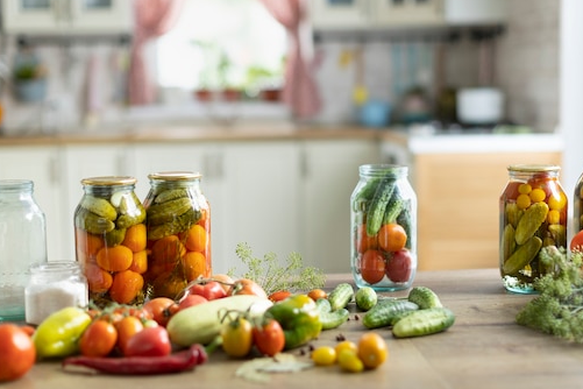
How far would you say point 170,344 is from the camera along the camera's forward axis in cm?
151

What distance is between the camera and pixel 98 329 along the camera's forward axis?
1.46 m

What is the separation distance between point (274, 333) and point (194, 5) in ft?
15.9

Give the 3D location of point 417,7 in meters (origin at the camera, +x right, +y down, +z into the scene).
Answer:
(0.72, -1.07, 5.38)

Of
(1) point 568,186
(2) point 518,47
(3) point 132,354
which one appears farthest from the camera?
(2) point 518,47

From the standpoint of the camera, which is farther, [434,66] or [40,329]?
[434,66]

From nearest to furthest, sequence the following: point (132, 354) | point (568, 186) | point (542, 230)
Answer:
point (132, 354), point (542, 230), point (568, 186)

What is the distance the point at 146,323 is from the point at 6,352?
0.23 m

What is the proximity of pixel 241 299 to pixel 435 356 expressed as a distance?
1.10ft

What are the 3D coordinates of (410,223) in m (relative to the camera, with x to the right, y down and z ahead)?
(0.24, 0.06, 1.91)

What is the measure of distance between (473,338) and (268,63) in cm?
464

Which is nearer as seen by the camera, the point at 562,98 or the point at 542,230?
the point at 542,230

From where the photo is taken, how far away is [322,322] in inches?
64.0

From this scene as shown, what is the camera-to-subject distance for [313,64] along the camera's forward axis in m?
5.89

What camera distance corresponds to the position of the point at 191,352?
56.7 inches

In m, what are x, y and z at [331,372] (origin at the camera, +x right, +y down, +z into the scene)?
(0.06, 0.27, 1.42)

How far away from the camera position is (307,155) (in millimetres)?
5219

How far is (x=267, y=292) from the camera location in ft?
6.08

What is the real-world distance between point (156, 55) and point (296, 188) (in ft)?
4.64

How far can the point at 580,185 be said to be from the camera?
77.5 inches

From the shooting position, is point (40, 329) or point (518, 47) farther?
point (518, 47)

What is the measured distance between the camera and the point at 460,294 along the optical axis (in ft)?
6.32

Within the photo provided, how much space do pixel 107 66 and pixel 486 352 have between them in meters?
4.68
